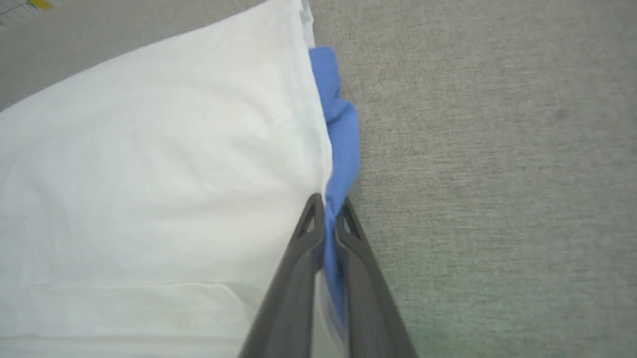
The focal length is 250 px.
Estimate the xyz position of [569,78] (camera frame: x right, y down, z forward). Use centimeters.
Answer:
(10.9, -4.4, 10.2)

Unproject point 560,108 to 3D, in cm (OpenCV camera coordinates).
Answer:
(10.2, -3.0, 10.0)

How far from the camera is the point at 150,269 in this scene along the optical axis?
146 mm

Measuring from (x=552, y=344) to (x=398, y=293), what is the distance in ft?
0.176

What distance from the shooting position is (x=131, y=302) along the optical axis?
0.472ft

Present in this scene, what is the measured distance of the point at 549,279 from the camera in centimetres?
8.6

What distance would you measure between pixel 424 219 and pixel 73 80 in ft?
0.898

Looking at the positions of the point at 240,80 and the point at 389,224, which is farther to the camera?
the point at 240,80

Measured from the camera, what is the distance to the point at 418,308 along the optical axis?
3.68 inches

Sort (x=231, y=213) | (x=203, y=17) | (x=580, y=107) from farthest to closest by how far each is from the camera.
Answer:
1. (x=203, y=17)
2. (x=231, y=213)
3. (x=580, y=107)

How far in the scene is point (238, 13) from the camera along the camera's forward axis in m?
0.164

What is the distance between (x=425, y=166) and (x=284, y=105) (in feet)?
0.260

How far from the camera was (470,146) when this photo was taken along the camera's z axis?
10.4 cm

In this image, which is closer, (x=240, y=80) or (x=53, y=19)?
(x=240, y=80)

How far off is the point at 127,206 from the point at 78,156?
0.069 meters

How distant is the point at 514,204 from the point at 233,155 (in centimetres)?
13.7

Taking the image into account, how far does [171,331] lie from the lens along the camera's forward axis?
0.129 metres

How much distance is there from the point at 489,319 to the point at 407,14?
0.483ft

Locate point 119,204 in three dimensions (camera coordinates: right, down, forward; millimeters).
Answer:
(-129, 17, 158)

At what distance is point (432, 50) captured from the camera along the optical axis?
12.1cm

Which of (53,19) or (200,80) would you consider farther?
(53,19)

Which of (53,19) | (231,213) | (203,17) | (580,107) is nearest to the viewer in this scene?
(580,107)

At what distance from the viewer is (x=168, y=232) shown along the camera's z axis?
147 mm
